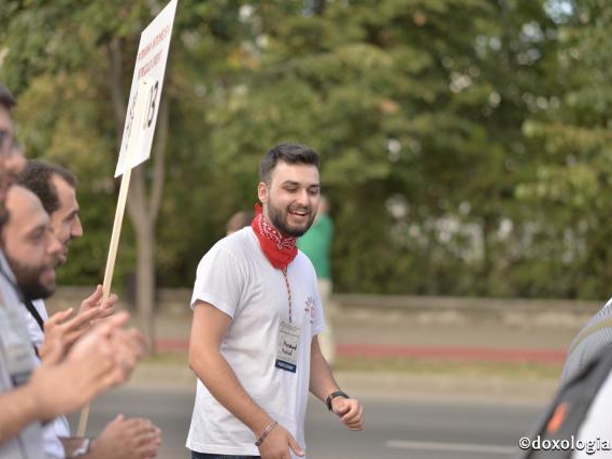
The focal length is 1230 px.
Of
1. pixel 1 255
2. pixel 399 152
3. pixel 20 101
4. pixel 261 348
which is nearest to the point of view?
pixel 1 255

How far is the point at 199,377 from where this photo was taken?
13.6 ft

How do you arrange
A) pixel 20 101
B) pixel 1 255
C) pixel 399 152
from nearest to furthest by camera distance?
pixel 1 255
pixel 20 101
pixel 399 152

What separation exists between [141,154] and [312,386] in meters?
1.10

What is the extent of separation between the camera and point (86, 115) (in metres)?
16.2

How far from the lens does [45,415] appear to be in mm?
2367

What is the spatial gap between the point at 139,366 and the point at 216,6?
4262 mm

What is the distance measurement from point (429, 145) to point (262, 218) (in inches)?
601

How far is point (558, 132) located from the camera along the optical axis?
14650 mm

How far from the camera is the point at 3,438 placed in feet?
7.81

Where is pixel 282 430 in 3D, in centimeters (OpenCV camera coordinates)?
(-8, 67, 410)

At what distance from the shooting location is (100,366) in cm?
236

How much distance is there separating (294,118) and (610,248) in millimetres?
5484

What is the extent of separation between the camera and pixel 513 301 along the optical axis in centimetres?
1956

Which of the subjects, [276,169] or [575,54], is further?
[575,54]

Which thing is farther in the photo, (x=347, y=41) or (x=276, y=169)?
(x=347, y=41)

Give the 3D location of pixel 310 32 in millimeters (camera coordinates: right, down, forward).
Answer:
(63, -2884, 18048)

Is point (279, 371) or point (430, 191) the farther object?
point (430, 191)

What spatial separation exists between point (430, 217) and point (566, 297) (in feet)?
8.17

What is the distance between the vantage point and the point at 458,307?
765 inches

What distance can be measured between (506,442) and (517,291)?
9.70 metres

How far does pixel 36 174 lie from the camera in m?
3.88

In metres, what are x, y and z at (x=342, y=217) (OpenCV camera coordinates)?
(0.60, -0.19, 20.22)
